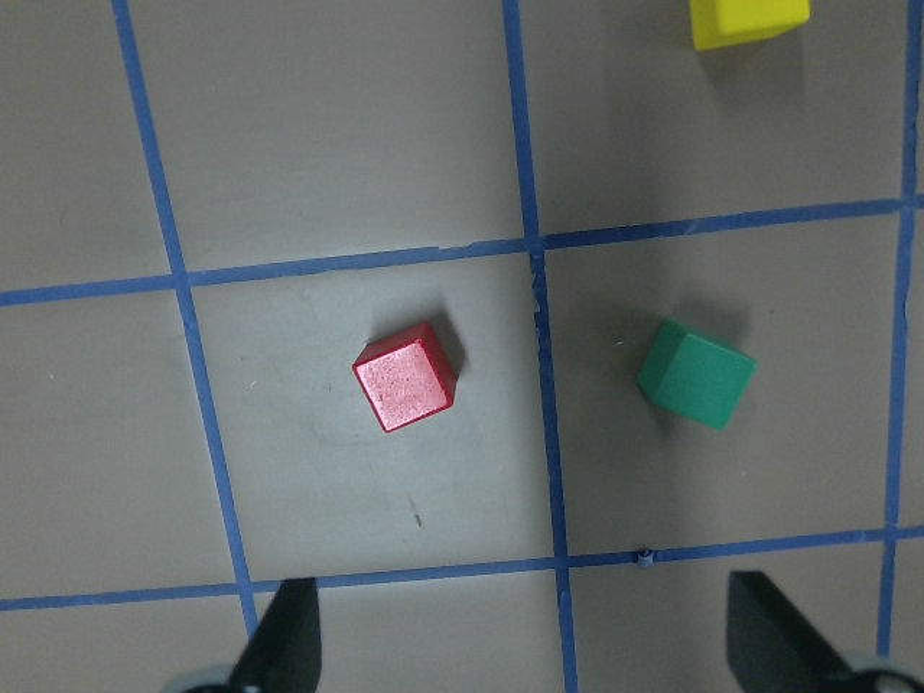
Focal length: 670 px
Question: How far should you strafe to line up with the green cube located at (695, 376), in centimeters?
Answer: 13.1 centimeters right

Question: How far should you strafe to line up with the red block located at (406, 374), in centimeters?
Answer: 5.0 centimeters left

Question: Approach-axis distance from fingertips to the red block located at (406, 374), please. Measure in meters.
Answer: Approx. 0.259 meters

